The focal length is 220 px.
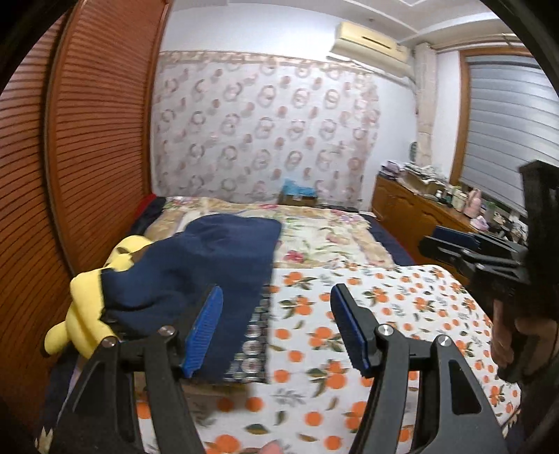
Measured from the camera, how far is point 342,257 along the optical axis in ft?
3.311

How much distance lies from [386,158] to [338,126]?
695 mm

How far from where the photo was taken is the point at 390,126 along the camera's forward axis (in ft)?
6.338

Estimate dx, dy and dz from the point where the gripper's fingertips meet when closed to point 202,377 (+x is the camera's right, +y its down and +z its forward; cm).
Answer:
(-6.4, 9.0, 1.4)

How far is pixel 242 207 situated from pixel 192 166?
933 mm

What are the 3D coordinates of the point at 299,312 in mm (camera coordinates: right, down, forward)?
(35, 128, 325)

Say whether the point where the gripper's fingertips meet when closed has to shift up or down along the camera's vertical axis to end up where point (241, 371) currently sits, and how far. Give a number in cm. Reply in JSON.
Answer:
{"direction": "down", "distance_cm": 8.9}

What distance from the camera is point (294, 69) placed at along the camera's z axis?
1.606m

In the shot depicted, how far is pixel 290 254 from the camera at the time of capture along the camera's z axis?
978 millimetres

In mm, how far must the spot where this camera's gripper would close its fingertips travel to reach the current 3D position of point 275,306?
219

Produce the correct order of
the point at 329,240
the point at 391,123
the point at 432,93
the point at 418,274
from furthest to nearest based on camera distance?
the point at 391,123 → the point at 432,93 → the point at 329,240 → the point at 418,274

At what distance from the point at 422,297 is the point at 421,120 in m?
2.162

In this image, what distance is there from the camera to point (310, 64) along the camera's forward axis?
158.4 cm

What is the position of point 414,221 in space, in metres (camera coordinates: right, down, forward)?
(1.205, -0.097, 1.605)

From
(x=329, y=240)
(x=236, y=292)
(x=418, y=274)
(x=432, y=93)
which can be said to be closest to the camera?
(x=236, y=292)

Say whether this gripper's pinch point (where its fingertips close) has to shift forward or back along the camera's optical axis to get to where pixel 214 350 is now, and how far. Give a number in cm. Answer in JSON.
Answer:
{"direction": "forward", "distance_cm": 3.3}

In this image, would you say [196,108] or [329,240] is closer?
[329,240]

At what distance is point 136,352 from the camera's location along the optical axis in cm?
6.0

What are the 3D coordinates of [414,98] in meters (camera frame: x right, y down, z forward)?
(1.624, -1.581, 1.766)

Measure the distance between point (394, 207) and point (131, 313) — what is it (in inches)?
86.43

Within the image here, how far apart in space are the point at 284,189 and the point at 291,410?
6.607 feet

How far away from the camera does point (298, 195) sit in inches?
78.98

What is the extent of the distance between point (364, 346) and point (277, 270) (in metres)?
0.349

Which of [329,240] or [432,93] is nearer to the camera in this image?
[329,240]

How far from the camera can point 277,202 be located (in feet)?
7.232

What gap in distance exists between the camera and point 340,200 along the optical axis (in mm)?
2244

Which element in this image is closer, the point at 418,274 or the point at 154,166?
the point at 418,274
